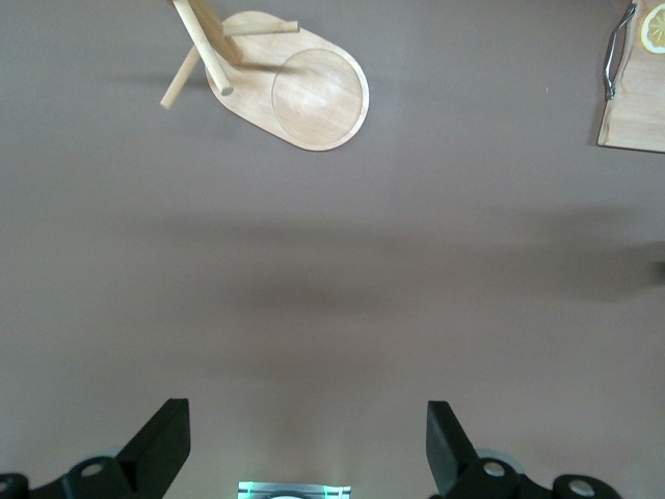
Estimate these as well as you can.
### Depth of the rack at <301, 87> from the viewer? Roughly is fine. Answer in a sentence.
The camera depth at the rack at <301, 87> is 52 cm.

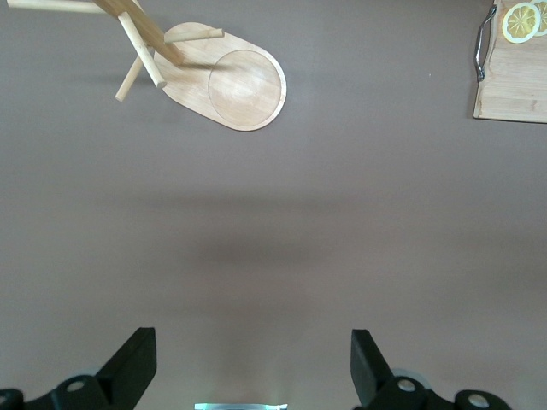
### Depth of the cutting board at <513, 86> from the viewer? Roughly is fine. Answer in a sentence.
The camera depth at the cutting board at <513, 86> is 56 cm.

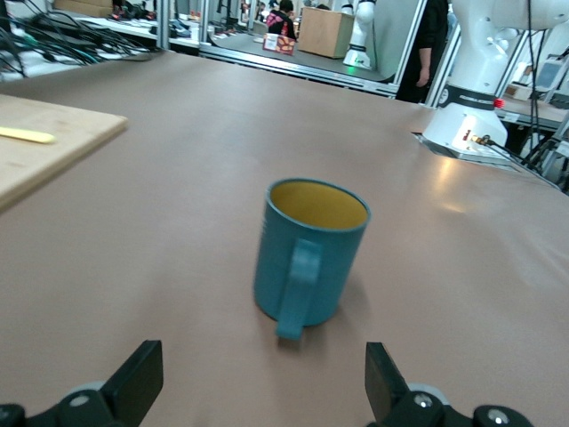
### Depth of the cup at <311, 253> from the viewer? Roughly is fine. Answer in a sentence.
The camera depth at the cup at <311, 253> is 22 cm.

